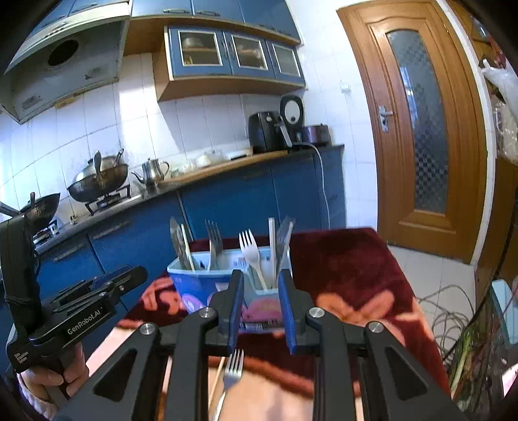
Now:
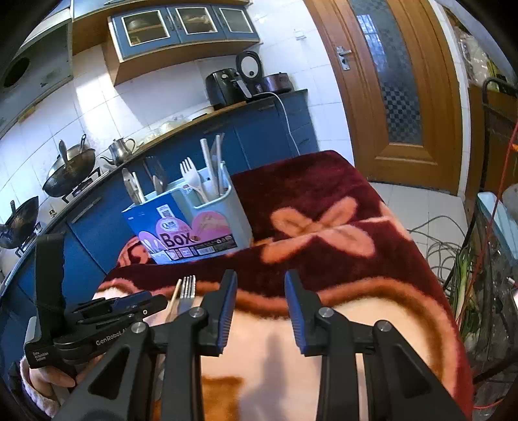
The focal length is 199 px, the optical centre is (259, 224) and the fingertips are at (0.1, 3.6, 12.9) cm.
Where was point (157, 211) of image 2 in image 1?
[215, 286]
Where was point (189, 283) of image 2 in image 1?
[236, 356]
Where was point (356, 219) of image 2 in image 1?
[391, 314]
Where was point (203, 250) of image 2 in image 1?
[251, 325]
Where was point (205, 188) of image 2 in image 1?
[262, 266]
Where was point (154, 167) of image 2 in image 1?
[210, 229]
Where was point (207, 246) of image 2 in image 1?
[256, 323]
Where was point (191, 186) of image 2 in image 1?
[248, 260]
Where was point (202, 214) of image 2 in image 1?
[262, 300]
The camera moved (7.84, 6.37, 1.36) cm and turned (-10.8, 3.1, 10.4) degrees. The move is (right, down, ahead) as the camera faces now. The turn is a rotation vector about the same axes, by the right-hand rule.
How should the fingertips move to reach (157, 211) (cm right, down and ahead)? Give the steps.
Match in image 1: (215, 286)
Lens distortion: too large to triangulate
Estimated depth ≈ 24.8 cm
Right of the camera ≈ -14.1 cm
Down from the camera ≈ -1.9 cm
Offset = (right, down, depth) - fingertips = (-14.1, -1.9, 24.8) - (0.1, 3.6, 12.9) = (-14.2, -5.5, 11.9) cm
If I closed now, would that point be between the fingertips? no
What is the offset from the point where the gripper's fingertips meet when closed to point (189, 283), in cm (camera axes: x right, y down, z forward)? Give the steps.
Match in image 1: (236, 356)
Lens distortion: too large to triangulate
Estimated depth ≈ 24.9 cm
Right of the camera ≈ -9.5 cm
Down from the camera ≈ 7.9 cm
Offset = (right, down, depth) - fingertips = (-9.5, 7.9, 24.9) - (0.1, 3.6, 12.9) = (-9.6, 4.3, 12.0) cm
If I closed now, would that point be between the fingertips? no
